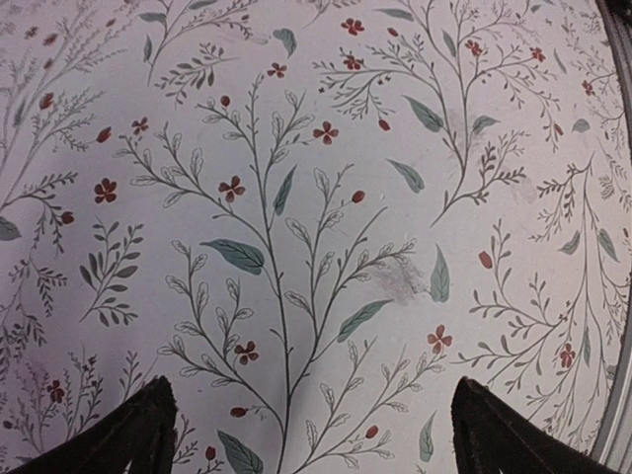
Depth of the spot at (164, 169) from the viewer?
0.178 m.
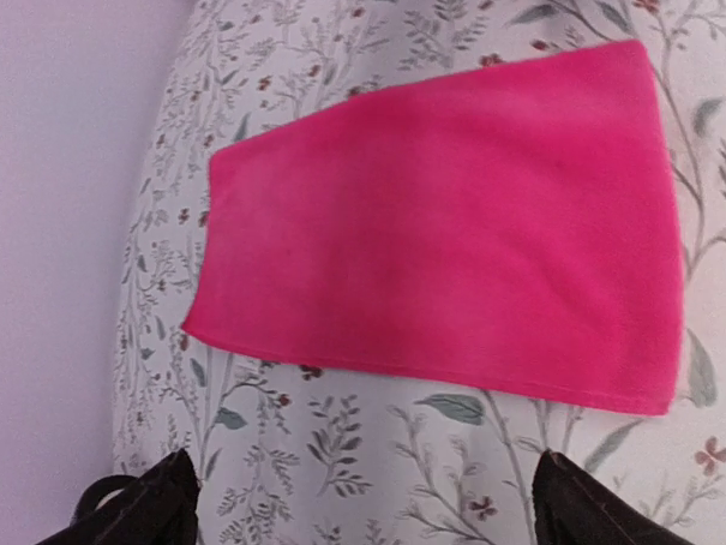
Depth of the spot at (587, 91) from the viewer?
0.151 m.
